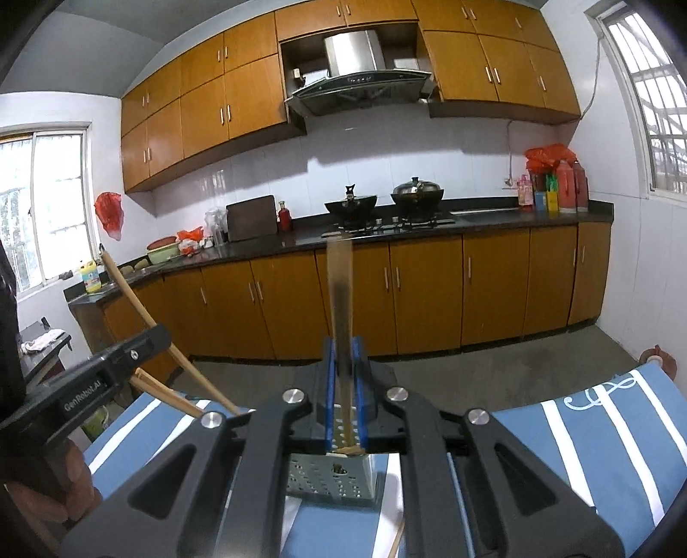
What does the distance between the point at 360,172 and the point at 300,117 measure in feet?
1.893

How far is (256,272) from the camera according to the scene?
1419mm

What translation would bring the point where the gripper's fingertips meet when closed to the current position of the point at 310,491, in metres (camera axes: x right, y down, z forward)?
(-0.040, 0.220, 0.112)

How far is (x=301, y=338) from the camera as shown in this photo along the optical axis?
152.6 centimetres

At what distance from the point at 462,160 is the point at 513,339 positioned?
1.261m

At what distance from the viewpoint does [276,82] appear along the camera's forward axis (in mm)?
1239

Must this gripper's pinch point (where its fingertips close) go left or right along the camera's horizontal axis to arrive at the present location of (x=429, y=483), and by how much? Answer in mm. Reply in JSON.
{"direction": "right", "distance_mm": 18}

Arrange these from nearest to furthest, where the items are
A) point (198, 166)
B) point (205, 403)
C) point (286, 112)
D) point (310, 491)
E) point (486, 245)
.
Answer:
1. point (310, 491)
2. point (205, 403)
3. point (486, 245)
4. point (286, 112)
5. point (198, 166)

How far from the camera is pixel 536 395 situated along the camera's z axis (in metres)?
0.938

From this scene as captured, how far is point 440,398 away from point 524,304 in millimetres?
738

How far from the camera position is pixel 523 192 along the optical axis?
4.856 feet

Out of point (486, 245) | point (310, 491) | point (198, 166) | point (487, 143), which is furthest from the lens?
point (198, 166)

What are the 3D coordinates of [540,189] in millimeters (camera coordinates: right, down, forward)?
(1429, -648, 1420)

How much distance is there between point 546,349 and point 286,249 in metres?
1.661

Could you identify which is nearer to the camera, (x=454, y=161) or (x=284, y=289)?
(x=284, y=289)

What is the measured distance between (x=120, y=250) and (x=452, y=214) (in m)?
2.578

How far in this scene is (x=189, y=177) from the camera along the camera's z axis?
1891 mm

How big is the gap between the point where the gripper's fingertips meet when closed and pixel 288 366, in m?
1.633

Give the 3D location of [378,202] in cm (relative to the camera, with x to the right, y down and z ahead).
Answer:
(25.2, -53.5, 175.8)

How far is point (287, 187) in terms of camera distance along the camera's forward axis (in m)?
1.816

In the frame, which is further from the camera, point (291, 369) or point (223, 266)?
point (291, 369)

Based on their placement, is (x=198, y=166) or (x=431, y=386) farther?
(x=198, y=166)

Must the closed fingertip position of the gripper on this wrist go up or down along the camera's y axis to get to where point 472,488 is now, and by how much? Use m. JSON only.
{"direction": "down", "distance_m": 0.016}

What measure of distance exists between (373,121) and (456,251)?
1.079 meters

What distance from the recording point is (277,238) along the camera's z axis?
1.647m

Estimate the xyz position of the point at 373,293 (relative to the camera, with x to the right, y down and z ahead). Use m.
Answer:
(0.161, 0.073, 1.371)

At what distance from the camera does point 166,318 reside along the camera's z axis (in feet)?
5.018
